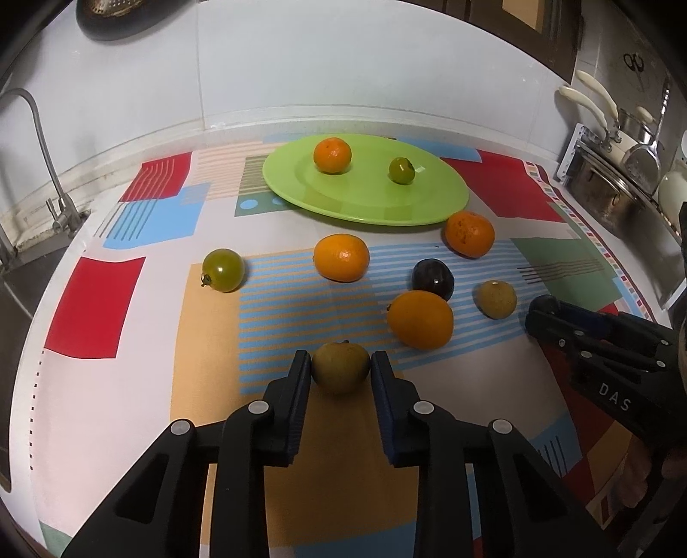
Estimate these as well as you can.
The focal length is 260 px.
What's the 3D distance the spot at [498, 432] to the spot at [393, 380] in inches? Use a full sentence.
A straight line from the spot at [498, 432] to the spot at [393, 380] would be 1.8 in long.
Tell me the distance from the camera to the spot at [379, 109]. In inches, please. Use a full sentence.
The camera is separated from the spot at [379, 109] by 12.5 in.
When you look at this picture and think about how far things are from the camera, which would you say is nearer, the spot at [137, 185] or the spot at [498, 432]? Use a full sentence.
The spot at [137, 185] and the spot at [498, 432] differ in depth, and the closer of them is the spot at [498, 432].
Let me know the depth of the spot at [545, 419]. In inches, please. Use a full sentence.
The distance between the lens and the spot at [545, 419] is 4.5 in.
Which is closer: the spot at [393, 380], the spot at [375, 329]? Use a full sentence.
Between the spot at [393, 380] and the spot at [375, 329], the one more in the foreground is the spot at [393, 380].
